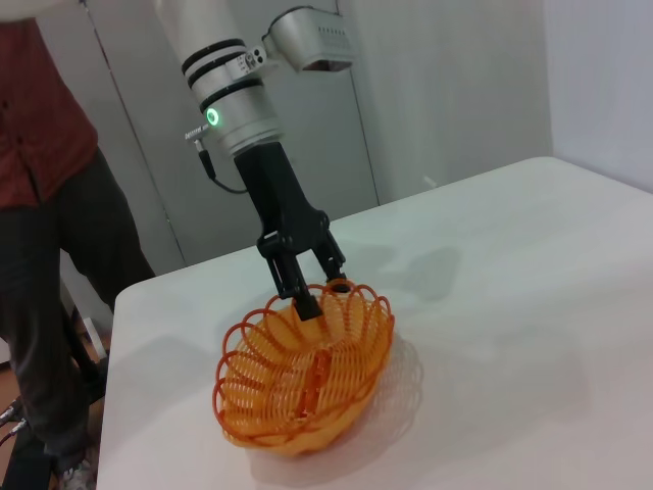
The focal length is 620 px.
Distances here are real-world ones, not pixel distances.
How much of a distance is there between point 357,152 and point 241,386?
5.537ft

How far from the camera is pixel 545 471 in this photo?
0.39 m

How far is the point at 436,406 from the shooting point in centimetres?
46.4

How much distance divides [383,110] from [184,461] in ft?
4.83

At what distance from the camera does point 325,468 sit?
1.410 feet

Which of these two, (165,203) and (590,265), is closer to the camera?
(590,265)

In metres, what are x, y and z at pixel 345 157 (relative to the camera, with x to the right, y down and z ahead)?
(0.041, -0.307, 2.114)

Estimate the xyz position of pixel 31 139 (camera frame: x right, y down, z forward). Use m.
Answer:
(-0.567, -0.203, 1.171)

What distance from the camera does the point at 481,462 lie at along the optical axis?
1.341ft

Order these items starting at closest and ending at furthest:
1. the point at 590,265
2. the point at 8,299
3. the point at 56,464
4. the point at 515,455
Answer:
the point at 515,455, the point at 590,265, the point at 8,299, the point at 56,464

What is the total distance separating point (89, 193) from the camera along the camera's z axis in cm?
132.6

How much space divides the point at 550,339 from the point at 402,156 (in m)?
1.32

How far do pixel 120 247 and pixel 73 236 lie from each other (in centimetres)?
10.8

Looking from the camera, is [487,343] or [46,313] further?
[46,313]

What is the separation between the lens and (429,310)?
58.2cm

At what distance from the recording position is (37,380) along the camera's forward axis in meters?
1.40

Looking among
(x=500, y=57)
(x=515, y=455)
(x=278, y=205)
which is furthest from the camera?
(x=500, y=57)

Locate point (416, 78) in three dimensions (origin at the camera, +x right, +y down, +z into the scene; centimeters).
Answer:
(19.9, -40.5, 148.1)

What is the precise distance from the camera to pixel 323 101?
200.8cm

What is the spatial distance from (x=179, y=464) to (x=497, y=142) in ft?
3.05

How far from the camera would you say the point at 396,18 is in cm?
147.8

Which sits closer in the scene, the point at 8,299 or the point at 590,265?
the point at 590,265

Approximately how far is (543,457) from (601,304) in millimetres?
188
